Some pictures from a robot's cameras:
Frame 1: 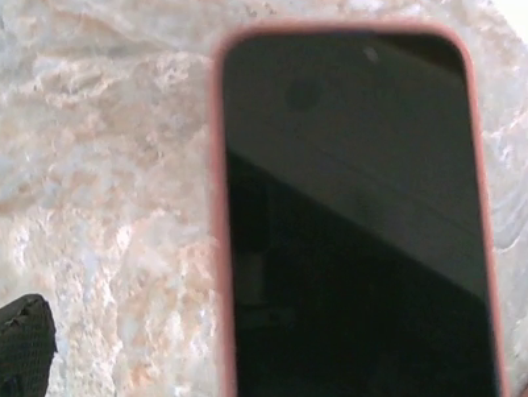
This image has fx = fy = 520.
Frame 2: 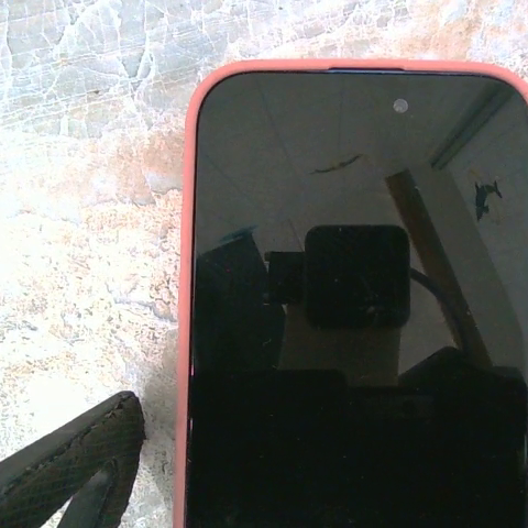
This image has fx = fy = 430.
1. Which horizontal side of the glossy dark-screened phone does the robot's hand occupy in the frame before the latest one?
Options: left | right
left
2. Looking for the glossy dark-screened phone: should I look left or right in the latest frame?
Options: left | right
right
